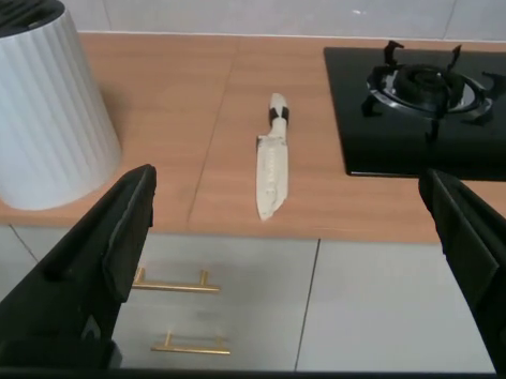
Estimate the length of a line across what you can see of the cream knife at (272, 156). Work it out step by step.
Real span ≈ 4.2 cm
Endpoints: (257, 156), (287, 157)
Span in the image = √((287 - 257)² + (157 - 156)²) = 30 px
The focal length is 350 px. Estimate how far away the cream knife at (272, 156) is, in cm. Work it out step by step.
Distance from the camera = focal length × real span / span in the image = 350 × 4.2 / 30 = 49.0 cm
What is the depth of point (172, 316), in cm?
66.2
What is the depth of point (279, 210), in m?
0.436
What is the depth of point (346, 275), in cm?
53.4
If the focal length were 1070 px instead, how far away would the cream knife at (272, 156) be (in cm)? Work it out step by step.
Distance from the camera = focal length × real span / span in the image = 1070 × 4.2 / 30 = 149.8 cm
